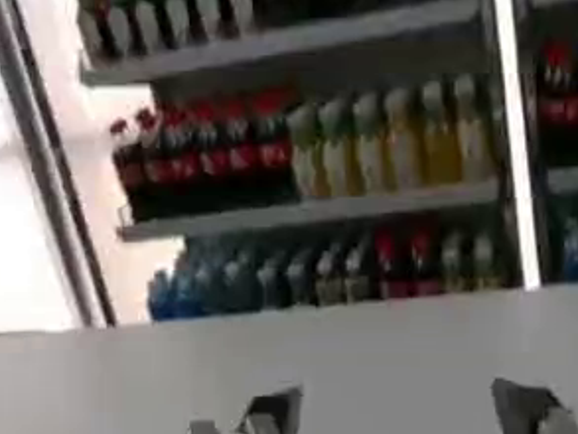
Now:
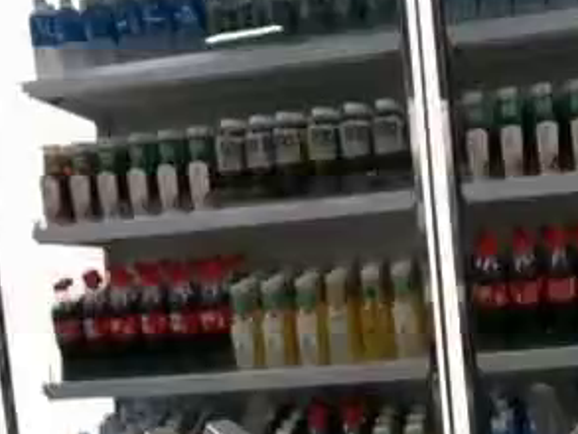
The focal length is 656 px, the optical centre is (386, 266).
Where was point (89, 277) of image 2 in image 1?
[142, 117]
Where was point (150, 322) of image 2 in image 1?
[210, 160]
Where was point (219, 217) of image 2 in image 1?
[268, 44]
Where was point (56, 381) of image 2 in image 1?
[127, 223]
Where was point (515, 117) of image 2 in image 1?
out of view
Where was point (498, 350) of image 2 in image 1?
[570, 166]
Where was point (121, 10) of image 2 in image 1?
out of view
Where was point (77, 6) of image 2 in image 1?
out of view
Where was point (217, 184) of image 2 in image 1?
[262, 6]
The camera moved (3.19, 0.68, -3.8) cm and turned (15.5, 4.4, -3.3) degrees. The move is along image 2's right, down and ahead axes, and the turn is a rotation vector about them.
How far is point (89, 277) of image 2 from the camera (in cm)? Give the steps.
Same point in image 1: (142, 117)
Lens distortion: small
Without the rotation = (142, 117) rotated by (-15.5, -4.4, 3.3) degrees = (94, 280)
Shift in x = 94 − 89 = 5 px, too small to triangulate
Estimated depth ≈ 155.2 cm
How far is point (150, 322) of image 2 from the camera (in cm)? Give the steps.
Same point in image 1: (210, 160)
Lens distortion: small
Without the rotation = (210, 160) rotated by (-15.5, -4.4, 3.3) degrees = (158, 327)
Shift in x = 158 − 150 = 8 px, too small to triangulate
Estimated depth ≈ 144.8 cm
